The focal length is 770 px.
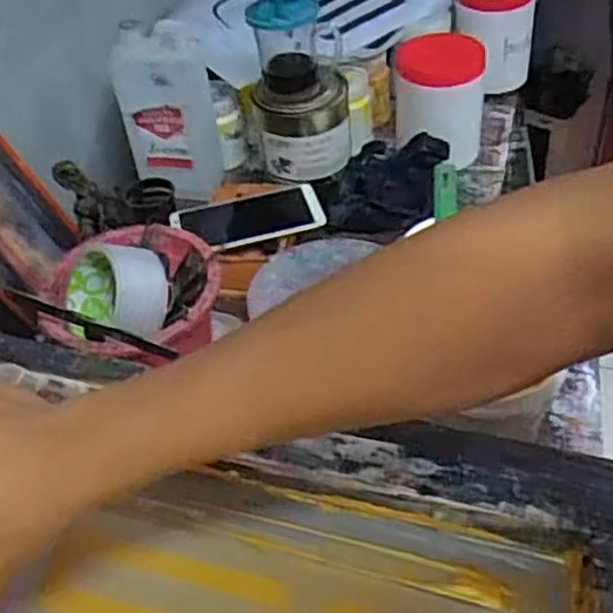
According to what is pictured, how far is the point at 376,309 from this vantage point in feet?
1.01

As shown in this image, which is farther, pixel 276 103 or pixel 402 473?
pixel 276 103

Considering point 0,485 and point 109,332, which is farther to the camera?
point 109,332

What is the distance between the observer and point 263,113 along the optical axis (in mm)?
838

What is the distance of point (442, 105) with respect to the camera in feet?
3.55

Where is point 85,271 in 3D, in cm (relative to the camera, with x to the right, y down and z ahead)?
(-19.6, -3.1, 67.8)

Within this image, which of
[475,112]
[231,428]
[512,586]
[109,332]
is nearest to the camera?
[231,428]

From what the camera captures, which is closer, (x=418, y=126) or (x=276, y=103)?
(x=276, y=103)

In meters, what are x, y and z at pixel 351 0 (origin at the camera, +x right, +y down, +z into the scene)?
(0.060, -0.402, 0.992)

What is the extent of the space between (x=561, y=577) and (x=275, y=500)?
0.16 meters

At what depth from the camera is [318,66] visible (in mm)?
858

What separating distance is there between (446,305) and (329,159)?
59.6 cm

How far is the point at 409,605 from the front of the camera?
0.42 m

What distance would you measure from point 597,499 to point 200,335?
32.3 cm

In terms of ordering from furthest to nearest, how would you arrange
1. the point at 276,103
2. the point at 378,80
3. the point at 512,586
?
1. the point at 378,80
2. the point at 276,103
3. the point at 512,586

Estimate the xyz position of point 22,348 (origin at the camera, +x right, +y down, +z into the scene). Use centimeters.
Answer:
(-21.0, 3.1, 57.0)

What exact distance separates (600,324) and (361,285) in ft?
0.30

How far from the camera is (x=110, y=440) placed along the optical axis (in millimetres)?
335

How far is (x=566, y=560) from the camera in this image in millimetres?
428

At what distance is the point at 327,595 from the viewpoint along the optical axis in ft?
1.40

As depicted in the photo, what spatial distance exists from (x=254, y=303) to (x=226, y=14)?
46.9 centimetres

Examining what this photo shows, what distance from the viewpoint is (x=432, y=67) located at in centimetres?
85.5

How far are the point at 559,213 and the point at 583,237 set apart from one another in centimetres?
1.3
